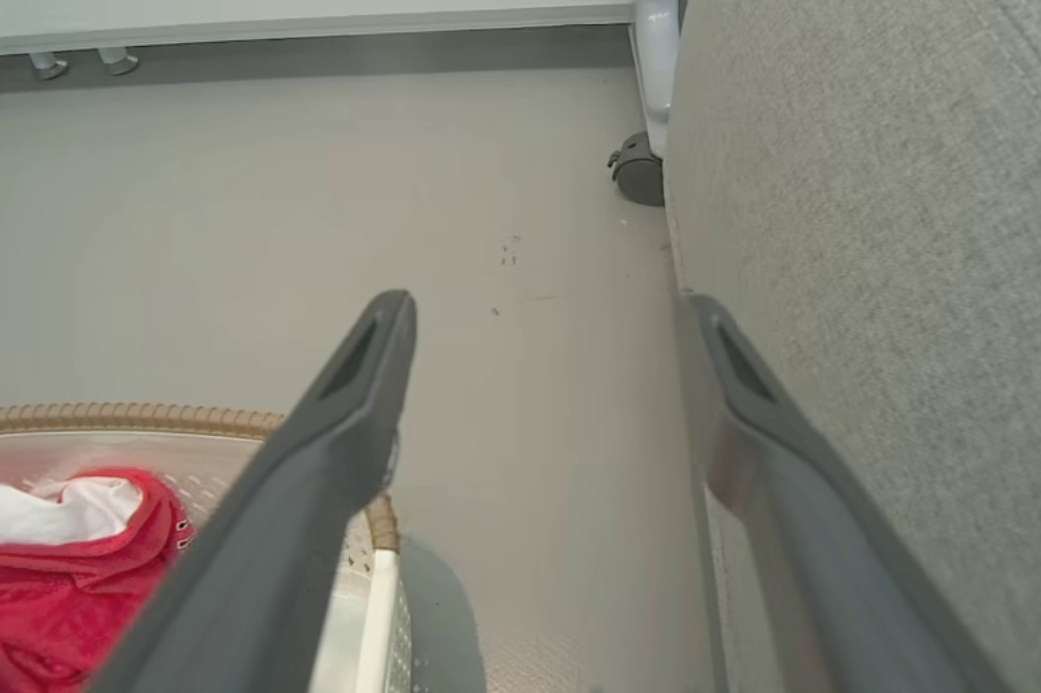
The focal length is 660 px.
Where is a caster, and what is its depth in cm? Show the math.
Position in the image: (636, 172)
Opposite edges: (622, 145), (657, 206)
Span in the image = √((657 - 622)² + (206 - 145)²) = 70 px
Real span ≈ 5.9 cm
Depth = focal length × real span / span in the image = 660 × 5.9 / 70 = 55.6 cm
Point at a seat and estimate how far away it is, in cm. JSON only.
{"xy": [1005, 178], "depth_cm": 13.5}
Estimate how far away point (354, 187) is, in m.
0.604
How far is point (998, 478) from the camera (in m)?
0.118
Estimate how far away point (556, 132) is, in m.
0.633
